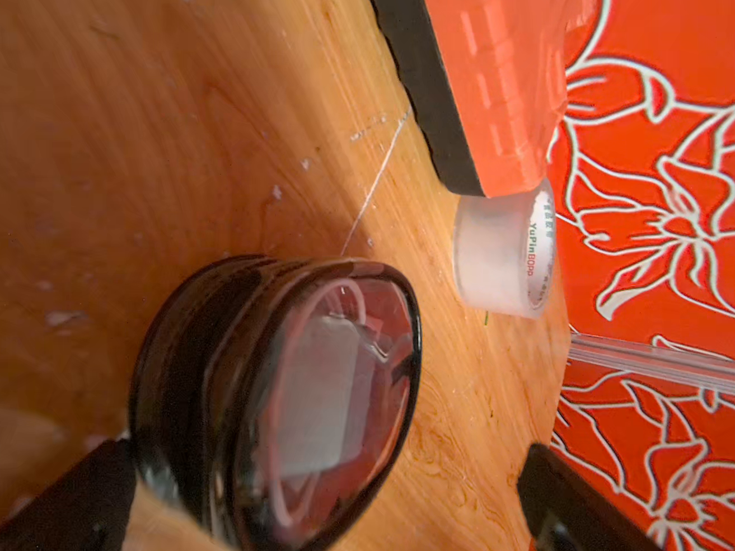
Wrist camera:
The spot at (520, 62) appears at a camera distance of 180 mm.
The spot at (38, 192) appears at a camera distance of 80 mm.
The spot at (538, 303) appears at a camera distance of 291 mm.
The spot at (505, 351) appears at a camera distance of 392 mm.
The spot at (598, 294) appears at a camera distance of 643 mm.
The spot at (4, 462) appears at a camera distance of 81 mm.
